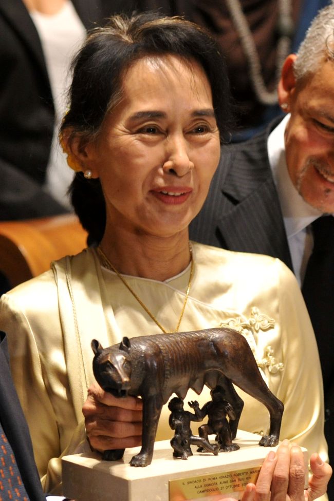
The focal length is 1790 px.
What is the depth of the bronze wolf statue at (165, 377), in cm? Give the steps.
Edge pixels: (105, 391), (272, 393)
Actual size: about 17.6 cm
Size in the image = sqrt((272 - 105)^2 + (393 - 391)^2) = 167 px
Distance from the camera = focal length * actual size / size in the image = 1790 * 17.6 / 167 = 188.6 cm
